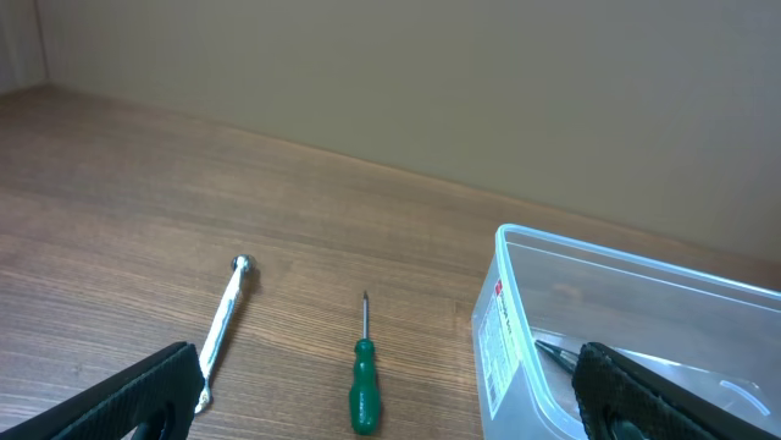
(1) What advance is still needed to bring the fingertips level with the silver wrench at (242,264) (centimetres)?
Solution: 21.2
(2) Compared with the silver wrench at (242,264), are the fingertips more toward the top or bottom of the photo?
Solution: bottom
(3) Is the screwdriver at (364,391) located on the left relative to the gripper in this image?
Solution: yes
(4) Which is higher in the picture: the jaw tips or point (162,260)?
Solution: point (162,260)
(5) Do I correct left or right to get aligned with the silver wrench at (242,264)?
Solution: left
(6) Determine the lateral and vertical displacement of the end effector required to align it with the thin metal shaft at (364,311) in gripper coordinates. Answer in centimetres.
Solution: left: 2.4, then down: 14.9
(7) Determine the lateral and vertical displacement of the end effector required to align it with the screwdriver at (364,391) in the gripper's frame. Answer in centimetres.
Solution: left: 1.8, then down: 14.5
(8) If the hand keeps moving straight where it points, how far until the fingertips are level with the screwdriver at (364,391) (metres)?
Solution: 0.115
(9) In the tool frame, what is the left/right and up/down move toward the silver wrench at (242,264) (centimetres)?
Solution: left: 12.6, then down: 10.7
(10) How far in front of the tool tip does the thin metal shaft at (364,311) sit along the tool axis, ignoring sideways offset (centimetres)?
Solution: 20.4
